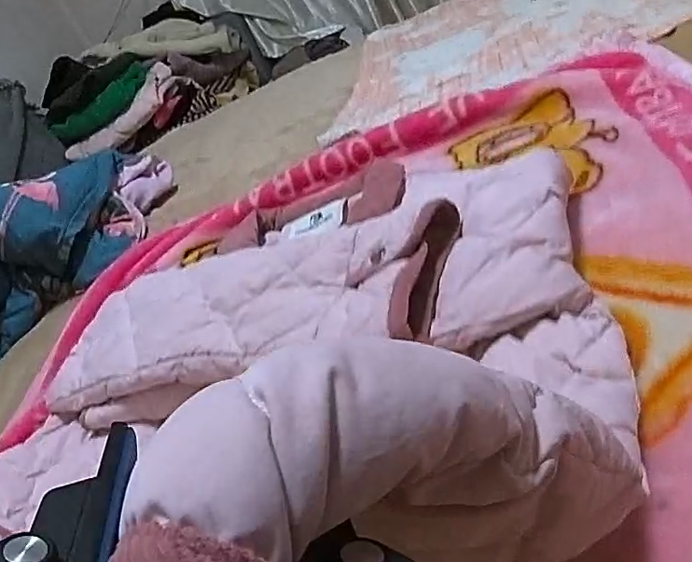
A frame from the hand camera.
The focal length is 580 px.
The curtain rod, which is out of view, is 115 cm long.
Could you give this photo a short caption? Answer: Pale pink quilted jacket being handled on a bed
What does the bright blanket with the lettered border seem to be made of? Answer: Soft, plush fabric
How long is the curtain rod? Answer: 115 cm
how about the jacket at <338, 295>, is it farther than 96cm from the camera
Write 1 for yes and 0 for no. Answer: 0
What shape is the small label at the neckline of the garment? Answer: Roughly rectangular
